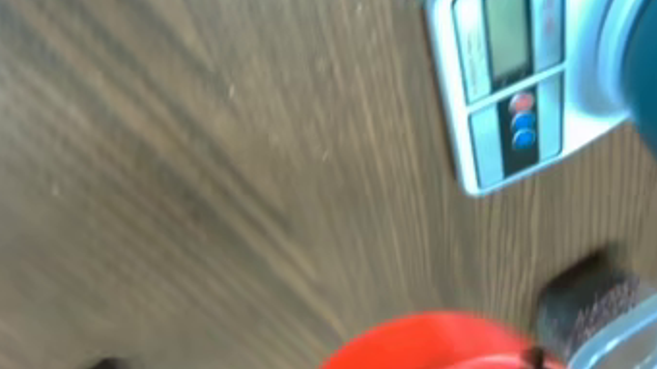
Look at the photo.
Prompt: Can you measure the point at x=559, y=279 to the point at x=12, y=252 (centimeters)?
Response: Approximately 43.6 cm.

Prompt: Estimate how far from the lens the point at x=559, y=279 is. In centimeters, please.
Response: Approximately 54.3 cm.

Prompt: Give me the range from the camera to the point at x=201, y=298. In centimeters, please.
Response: Approximately 34.4 cm.

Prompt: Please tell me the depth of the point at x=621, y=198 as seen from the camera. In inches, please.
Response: Approximately 19.6 in.

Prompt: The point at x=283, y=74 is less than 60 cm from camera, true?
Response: Yes.

